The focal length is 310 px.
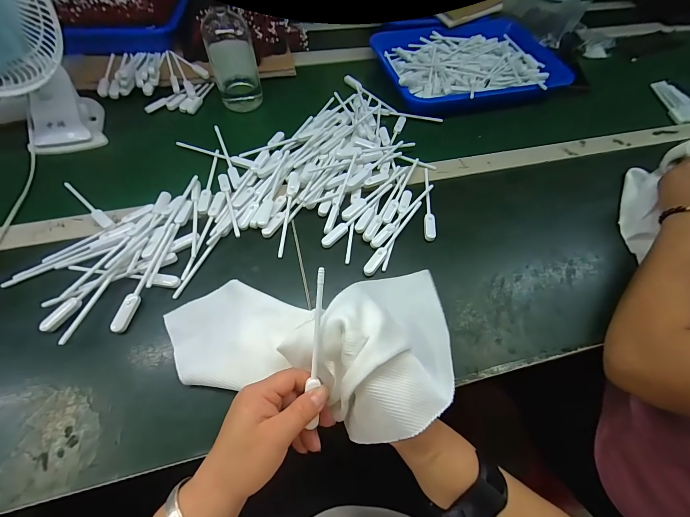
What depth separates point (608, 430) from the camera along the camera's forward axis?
1.518 ft

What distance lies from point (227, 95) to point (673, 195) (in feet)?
2.401

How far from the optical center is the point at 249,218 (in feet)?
1.408

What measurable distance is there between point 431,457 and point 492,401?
23.36 inches

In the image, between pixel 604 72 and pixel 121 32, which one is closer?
pixel 121 32

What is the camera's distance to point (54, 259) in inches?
15.34

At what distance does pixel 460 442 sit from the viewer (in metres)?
0.285

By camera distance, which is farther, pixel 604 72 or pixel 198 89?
pixel 604 72

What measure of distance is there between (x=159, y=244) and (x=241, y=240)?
0.325 feet

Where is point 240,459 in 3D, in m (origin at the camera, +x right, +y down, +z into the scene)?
(-0.078, 0.149, 0.228)

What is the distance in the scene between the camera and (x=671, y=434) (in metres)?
0.382

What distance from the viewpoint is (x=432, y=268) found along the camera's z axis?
413 millimetres

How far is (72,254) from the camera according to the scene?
0.394m

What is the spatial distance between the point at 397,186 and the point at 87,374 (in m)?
0.454

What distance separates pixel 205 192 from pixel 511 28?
2.606 ft

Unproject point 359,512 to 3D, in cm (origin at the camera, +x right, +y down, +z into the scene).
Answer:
(1.8, 31.3, 37.7)

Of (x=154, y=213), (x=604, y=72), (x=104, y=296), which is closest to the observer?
(x=104, y=296)

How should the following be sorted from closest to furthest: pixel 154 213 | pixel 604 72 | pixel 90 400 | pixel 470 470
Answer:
pixel 470 470, pixel 90 400, pixel 154 213, pixel 604 72

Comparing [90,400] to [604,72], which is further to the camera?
[604,72]

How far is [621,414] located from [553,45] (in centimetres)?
81.2

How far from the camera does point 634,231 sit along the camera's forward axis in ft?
1.474

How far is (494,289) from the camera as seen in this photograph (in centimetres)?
40.1

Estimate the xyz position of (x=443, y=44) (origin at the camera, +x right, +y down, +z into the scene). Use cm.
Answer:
(22.3, -48.3, 68.8)
